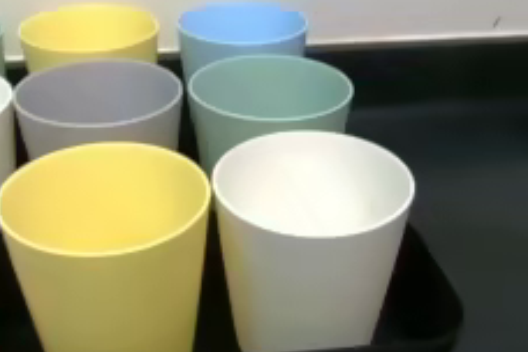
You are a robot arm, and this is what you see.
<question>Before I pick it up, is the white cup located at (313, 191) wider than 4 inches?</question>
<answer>no</answer>
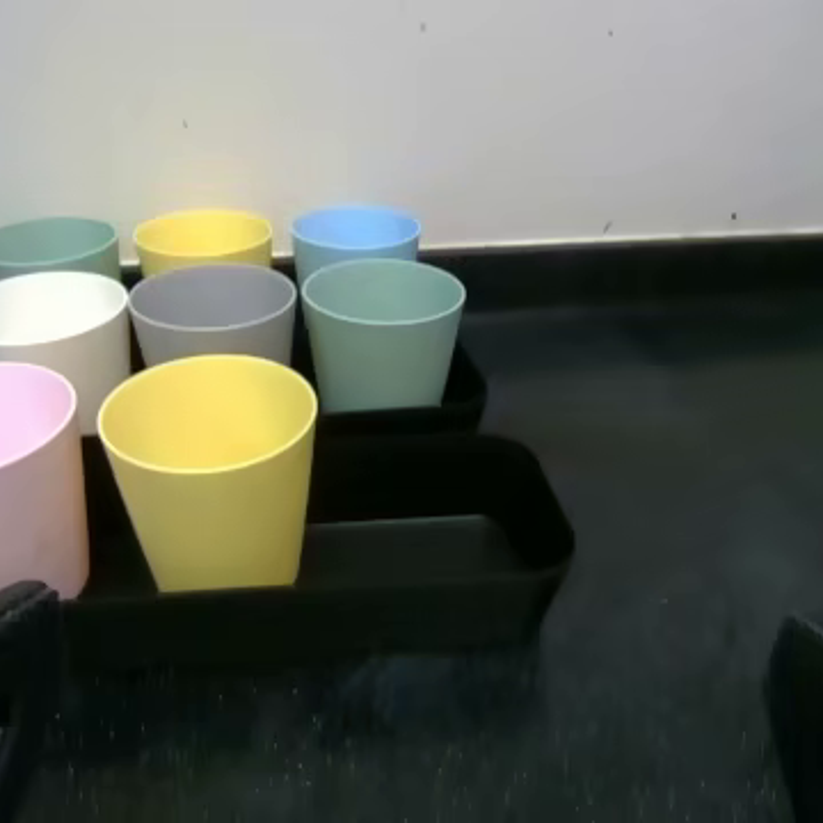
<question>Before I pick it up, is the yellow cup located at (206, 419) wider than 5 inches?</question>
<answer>no</answer>
